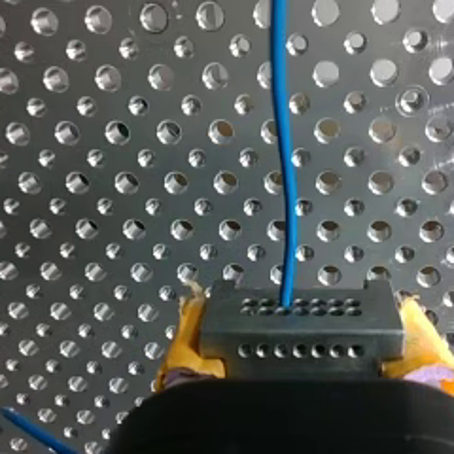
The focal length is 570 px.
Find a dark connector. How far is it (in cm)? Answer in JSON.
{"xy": [301, 316], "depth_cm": 11.7}
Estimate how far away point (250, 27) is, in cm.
19.8
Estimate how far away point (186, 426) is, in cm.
7.7
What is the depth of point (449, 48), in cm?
19.4
